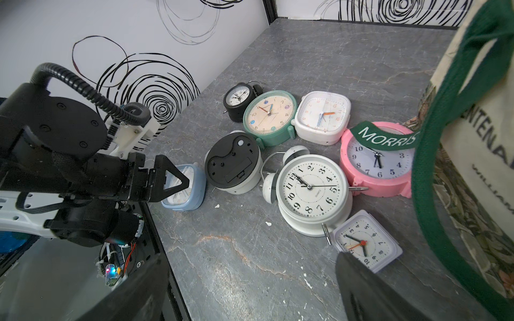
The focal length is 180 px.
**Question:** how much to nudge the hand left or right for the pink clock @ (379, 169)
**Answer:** right 18.6 cm

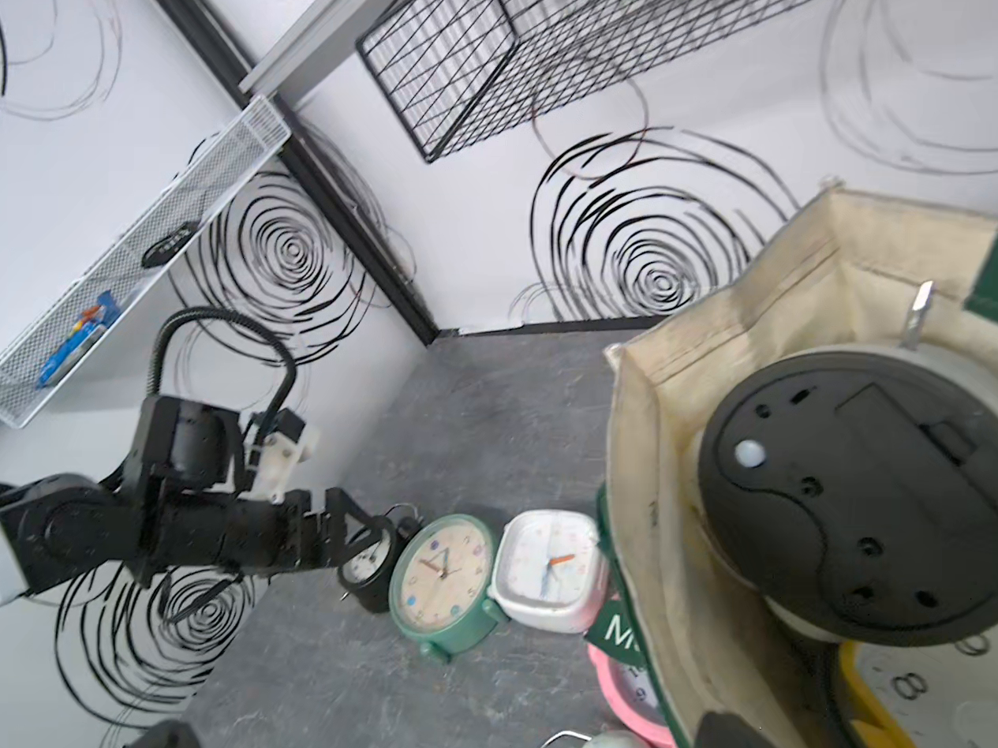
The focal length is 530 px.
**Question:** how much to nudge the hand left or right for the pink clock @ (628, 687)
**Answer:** right 12.3 cm

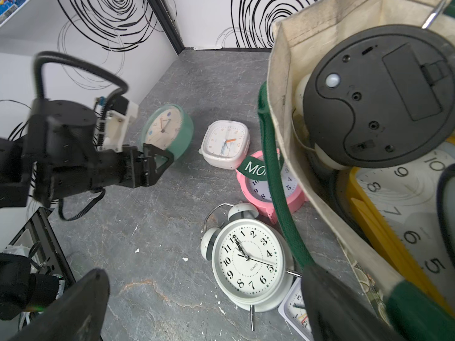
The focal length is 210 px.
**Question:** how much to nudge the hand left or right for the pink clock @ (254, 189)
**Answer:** right 8.4 cm

